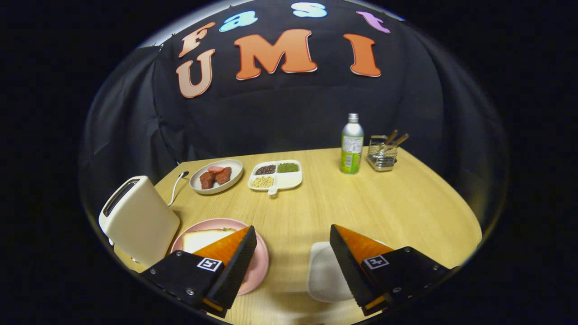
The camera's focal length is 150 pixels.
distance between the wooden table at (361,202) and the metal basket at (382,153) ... 209 millimeters.
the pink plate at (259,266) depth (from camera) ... 191 millimeters.
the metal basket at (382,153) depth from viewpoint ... 414 millimeters.
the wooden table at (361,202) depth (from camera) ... 335 millimeters.
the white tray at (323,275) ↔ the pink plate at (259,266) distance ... 107 millimeters.
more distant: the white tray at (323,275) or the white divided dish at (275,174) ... The white divided dish.
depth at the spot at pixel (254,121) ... 692 millimeters.
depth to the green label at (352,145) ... 394 millimeters.
